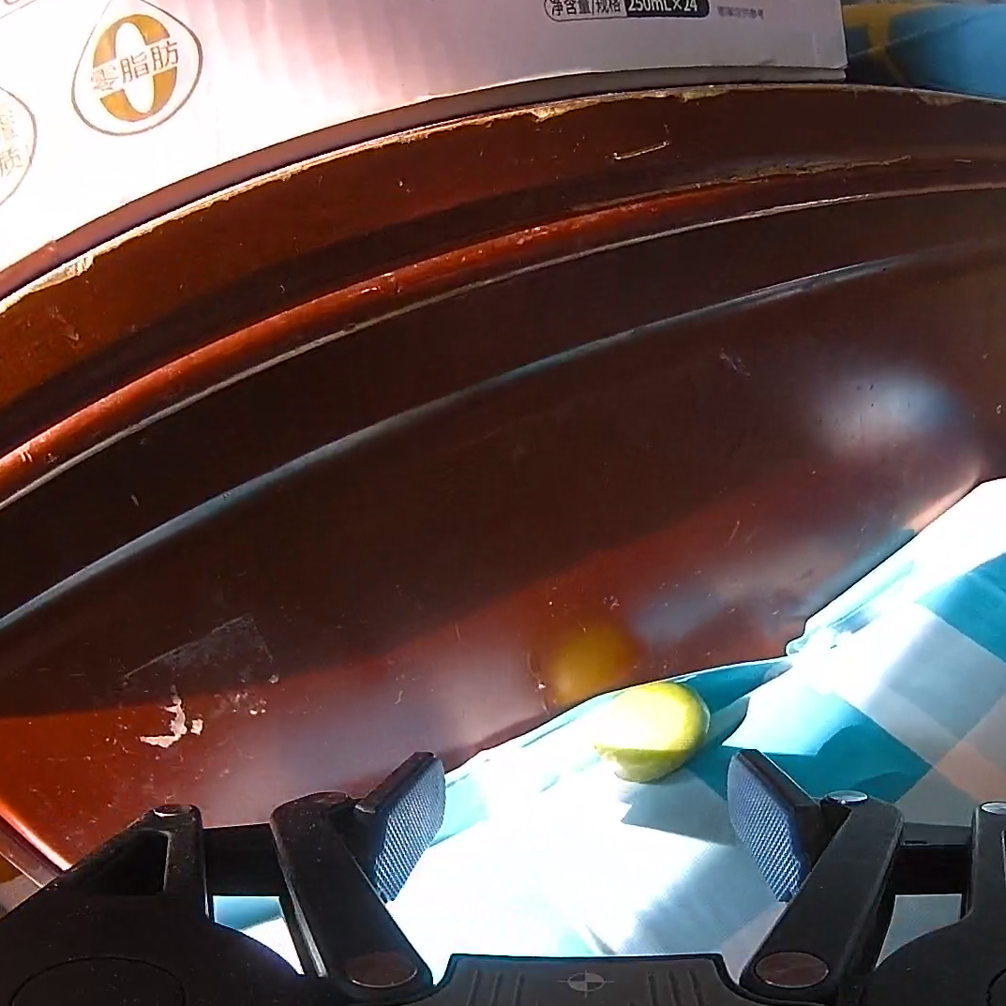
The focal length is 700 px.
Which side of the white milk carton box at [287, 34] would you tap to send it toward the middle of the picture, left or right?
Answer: left
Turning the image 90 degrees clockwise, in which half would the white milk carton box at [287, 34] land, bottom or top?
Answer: top
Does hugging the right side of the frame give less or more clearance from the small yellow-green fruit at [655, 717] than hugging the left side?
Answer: less
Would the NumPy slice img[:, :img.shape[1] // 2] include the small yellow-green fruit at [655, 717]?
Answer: no
